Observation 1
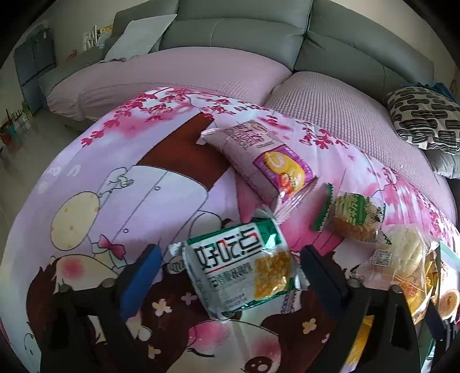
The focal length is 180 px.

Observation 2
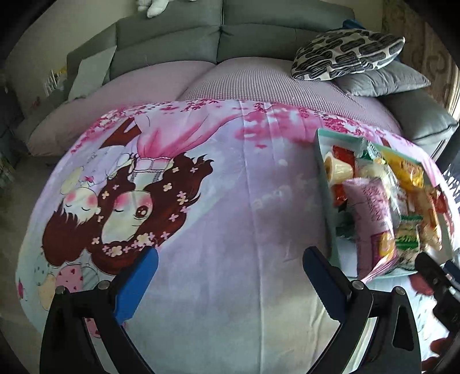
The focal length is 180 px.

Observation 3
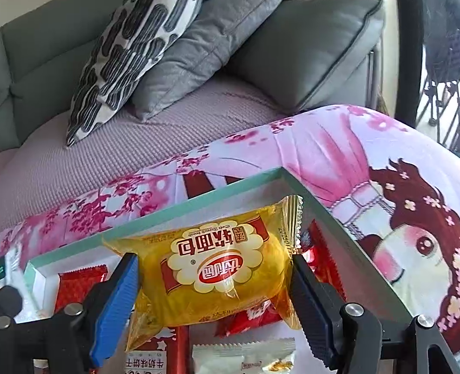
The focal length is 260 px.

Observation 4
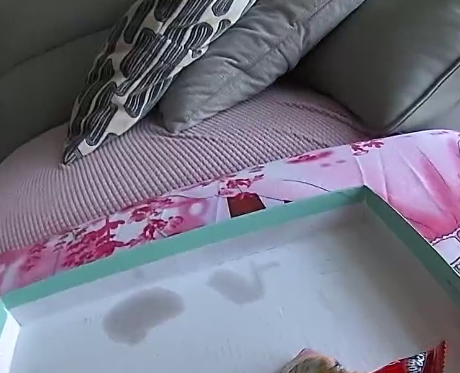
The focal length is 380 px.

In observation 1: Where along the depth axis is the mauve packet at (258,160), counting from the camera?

I'd estimate 12.9 cm.

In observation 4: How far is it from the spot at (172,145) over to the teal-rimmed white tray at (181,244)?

roughly 23.8 cm

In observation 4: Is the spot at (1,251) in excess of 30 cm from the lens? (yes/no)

yes

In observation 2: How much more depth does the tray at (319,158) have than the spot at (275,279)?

That's about 6.2 cm.

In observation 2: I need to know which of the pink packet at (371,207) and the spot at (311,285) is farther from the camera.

the spot at (311,285)

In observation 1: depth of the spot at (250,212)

Roughly 13.8 cm from the viewpoint.

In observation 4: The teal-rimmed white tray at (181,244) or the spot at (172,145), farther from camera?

The spot at (172,145), by depth.

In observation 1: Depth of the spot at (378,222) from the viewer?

11.1 cm or so.

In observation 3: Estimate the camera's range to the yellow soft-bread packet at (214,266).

The depth is 10.2 cm.

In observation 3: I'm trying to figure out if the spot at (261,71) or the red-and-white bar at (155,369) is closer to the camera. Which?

The red-and-white bar at (155,369) is in front.

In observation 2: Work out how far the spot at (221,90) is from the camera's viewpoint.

Estimated at 40.1 cm.

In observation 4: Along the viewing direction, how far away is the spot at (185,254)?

It's roughly 25.5 cm from the lens.

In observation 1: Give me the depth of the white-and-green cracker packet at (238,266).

Close to 9.7 cm.

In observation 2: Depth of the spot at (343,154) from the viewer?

About 23.1 cm.

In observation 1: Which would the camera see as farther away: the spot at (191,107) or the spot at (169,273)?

The spot at (191,107) is the more distant one.

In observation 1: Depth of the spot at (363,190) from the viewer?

About 16.9 cm from the camera.

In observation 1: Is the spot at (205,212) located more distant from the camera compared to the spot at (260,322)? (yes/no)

yes

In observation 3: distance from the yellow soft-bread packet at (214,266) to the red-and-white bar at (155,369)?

Best guess: 9.1 cm.

